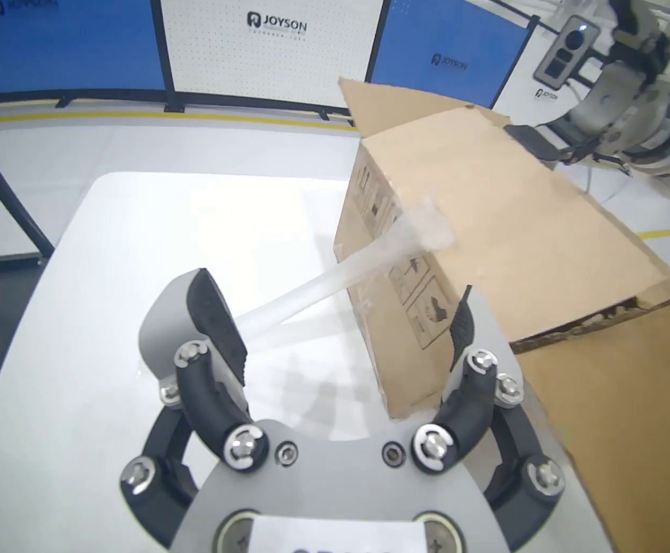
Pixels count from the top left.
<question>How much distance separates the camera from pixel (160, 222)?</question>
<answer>Measured from the camera, pixel (160, 222) is 34.8 centimetres away.</answer>
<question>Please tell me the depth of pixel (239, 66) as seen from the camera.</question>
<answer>The depth of pixel (239, 66) is 177.3 centimetres.</answer>
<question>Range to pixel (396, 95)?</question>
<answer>Pixel (396, 95) has a depth from the camera of 32.2 centimetres.</answer>
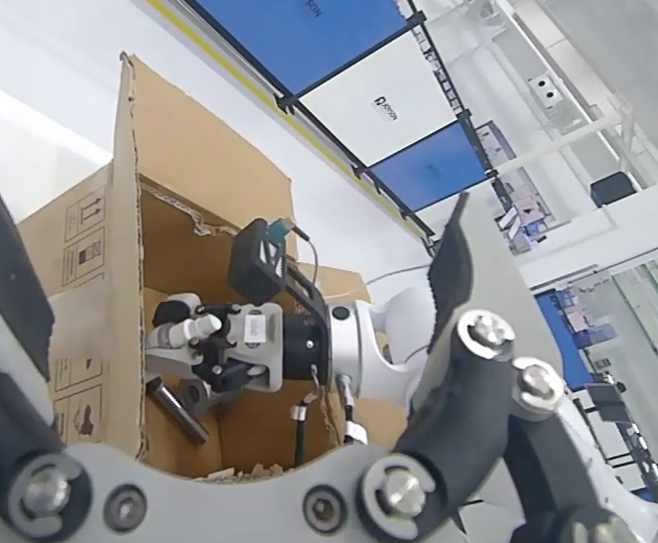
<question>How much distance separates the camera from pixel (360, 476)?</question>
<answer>Measured from the camera, pixel (360, 476) is 6.9 centimetres away.</answer>
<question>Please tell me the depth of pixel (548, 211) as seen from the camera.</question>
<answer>The depth of pixel (548, 211) is 597.7 centimetres.</answer>
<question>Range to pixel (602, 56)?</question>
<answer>Pixel (602, 56) has a depth from the camera of 621.2 centimetres.</answer>
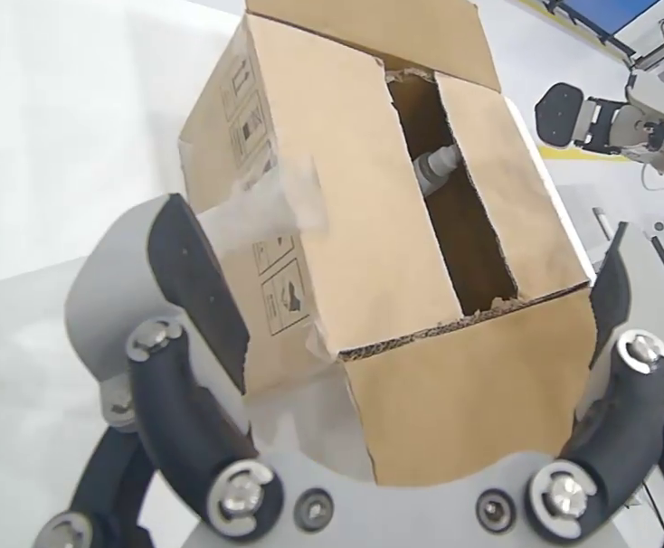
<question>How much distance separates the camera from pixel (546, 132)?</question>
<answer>Measured from the camera, pixel (546, 132) is 35.7 centimetres away.</answer>
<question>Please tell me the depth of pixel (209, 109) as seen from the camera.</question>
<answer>The depth of pixel (209, 109) is 33.1 centimetres.</answer>
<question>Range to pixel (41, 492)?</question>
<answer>Pixel (41, 492) has a depth from the camera of 28.8 centimetres.</answer>
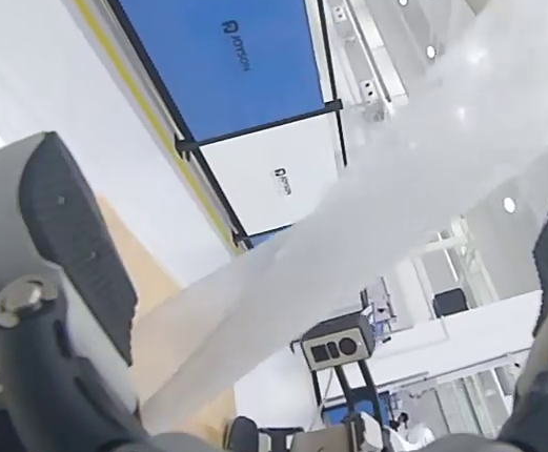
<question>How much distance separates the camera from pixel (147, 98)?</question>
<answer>Measured from the camera, pixel (147, 98) is 289.4 centimetres away.</answer>
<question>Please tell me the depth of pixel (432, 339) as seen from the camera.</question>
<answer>The depth of pixel (432, 339) is 577.1 centimetres.</answer>
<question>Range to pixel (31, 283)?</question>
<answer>Pixel (31, 283) has a depth from the camera of 8.7 centimetres.</answer>
